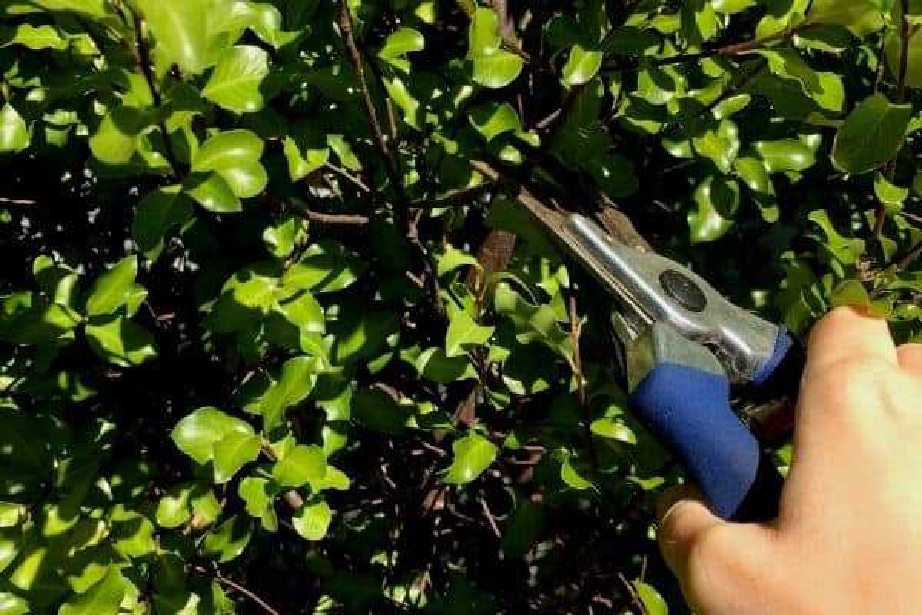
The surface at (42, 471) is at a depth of 57.5 cm.
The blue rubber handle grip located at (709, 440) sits 48.6 cm from the camera.
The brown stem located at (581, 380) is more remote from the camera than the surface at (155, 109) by 11.3 cm.
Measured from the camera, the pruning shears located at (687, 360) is 50.4 cm away.
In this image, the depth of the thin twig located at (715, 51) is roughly 52.4 cm.
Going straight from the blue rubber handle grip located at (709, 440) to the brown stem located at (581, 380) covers 7.4 cm.
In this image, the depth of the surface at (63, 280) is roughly 55.1 cm.
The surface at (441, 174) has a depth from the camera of 57.3 cm.
